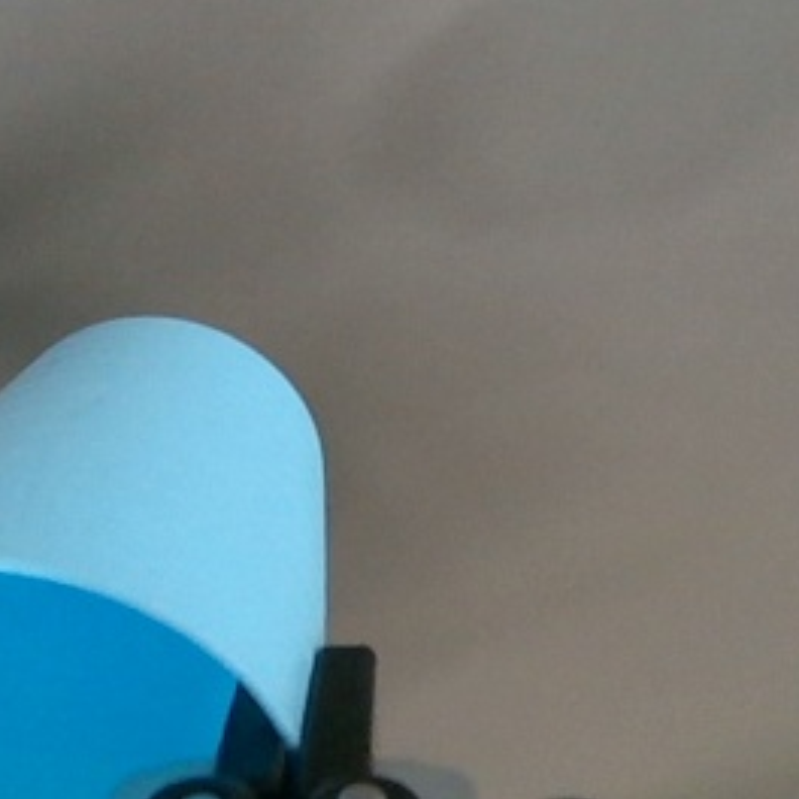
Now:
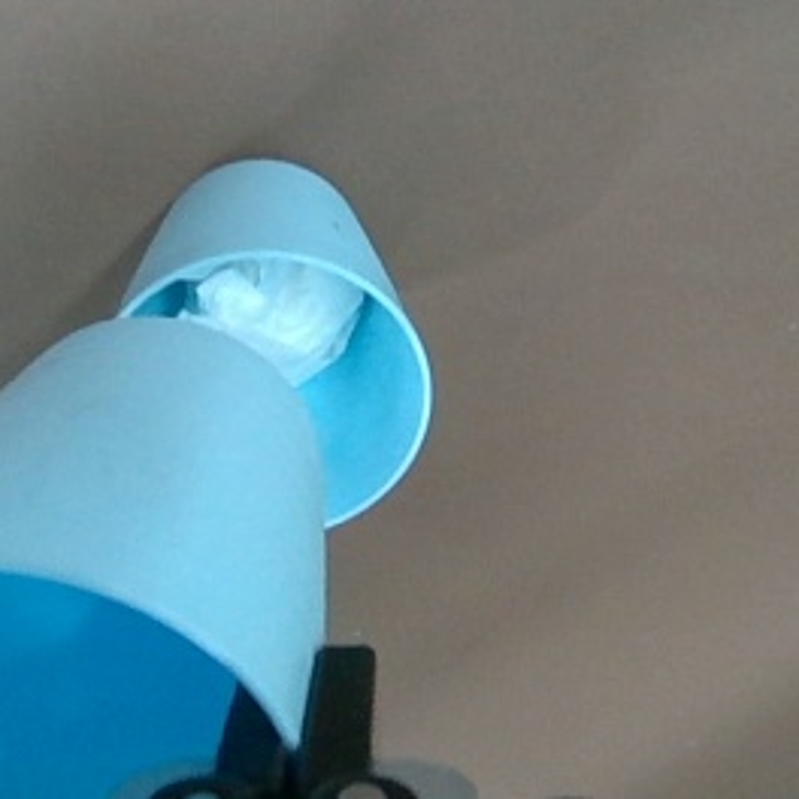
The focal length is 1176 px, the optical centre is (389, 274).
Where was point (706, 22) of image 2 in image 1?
[415, 426]
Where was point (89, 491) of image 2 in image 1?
moved
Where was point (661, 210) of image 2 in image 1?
[360, 563]
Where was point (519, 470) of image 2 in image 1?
hidden
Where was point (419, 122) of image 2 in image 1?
hidden
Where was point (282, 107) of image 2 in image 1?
hidden
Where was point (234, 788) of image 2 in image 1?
on the gripper
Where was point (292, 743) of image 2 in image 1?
on the gripper
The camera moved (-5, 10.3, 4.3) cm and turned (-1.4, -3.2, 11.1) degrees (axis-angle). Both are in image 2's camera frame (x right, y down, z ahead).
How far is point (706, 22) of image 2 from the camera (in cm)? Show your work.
Same point in image 1: (415, 426)
Lens distortion: small
Without the rotation = (415, 426) rotated by (1.4, 3.2, -11.1) degrees = (506, 383)
Disparity in y = 383 - 22 = 361 px
Pixels from centre = 383 - 274 = 109 px
Depth = (focal length × move down - pixels from centre × move ahead) / disparity = (1176 × 10.3 - 109 × 4.3) / 361 = (12112.8 - 468.7) / 361 = 11644.1 / 361 = 32.3 cm
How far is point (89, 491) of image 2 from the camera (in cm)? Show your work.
Same point in image 1: it moved, so can't triangulate
Depth by eye ≈ 14.3 cm
